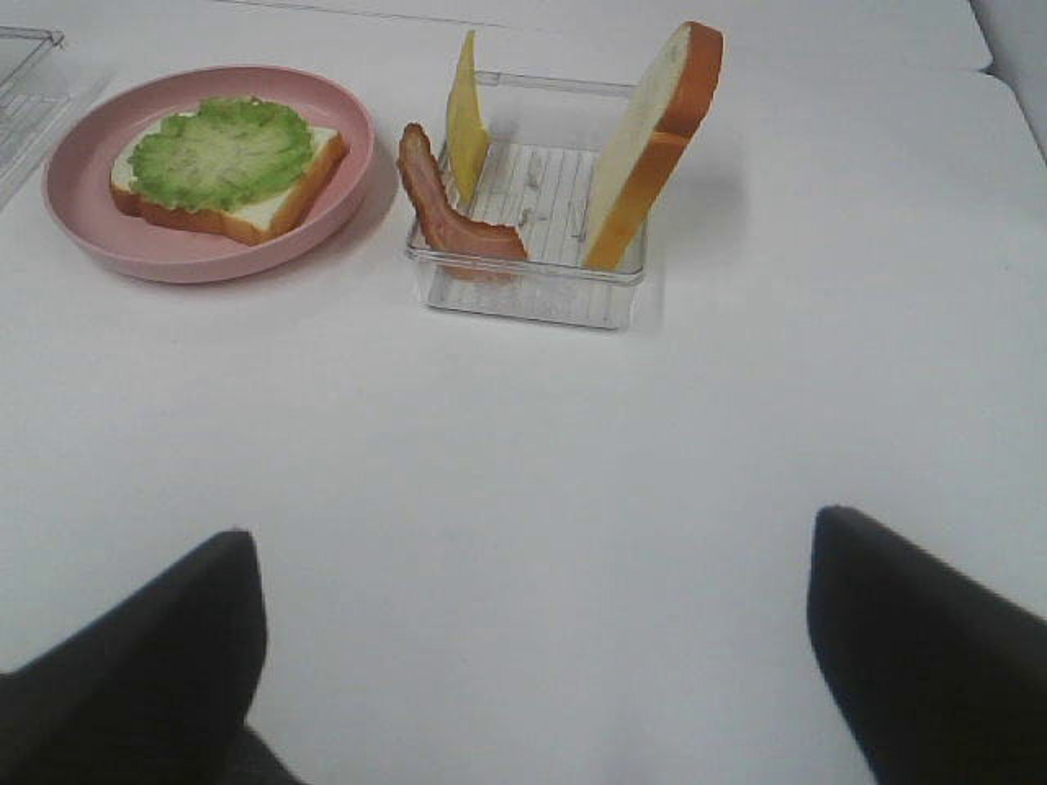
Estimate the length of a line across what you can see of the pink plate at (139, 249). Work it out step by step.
Actual size ≈ 19.8 cm
Edge pixels: (47, 200), (373, 149)
Size in the image = √((373 - 47)² + (200 - 149)²) = 330 px
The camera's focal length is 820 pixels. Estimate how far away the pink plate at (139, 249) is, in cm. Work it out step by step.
Depth = focal length × actual size / size in the image = 820 × 19.8 / 330 = 49.2 cm
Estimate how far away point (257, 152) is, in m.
0.53
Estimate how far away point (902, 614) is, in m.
0.10
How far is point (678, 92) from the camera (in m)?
0.41
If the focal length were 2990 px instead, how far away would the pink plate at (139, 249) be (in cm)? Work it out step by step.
Depth = focal length × actual size / size in the image = 2990 × 19.8 / 330 = 179.4 cm
